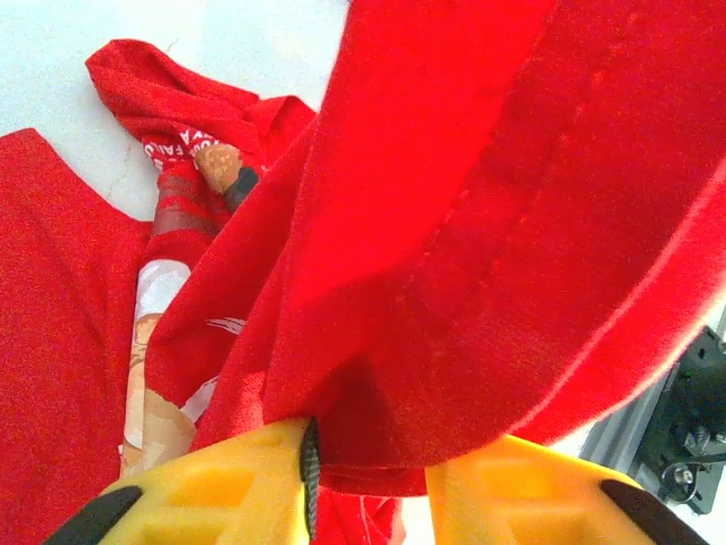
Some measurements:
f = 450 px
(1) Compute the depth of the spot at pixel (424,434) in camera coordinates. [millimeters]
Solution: Maybe 72 millimeters.
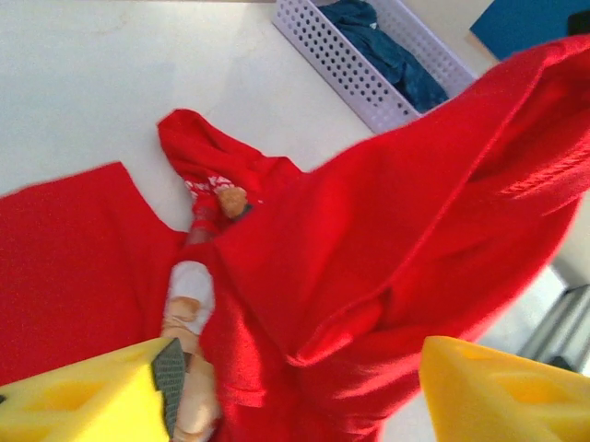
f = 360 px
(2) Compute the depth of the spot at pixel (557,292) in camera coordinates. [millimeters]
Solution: Maybe 590 millimeters.
